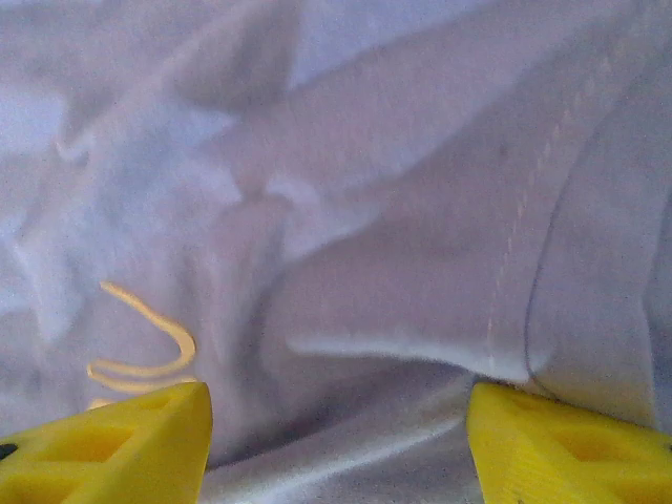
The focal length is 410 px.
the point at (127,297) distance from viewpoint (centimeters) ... 11.6
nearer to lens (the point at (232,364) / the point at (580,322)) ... point at (580,322)
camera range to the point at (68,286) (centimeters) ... 12.2
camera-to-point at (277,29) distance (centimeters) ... 9.0
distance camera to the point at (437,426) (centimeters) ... 9.6
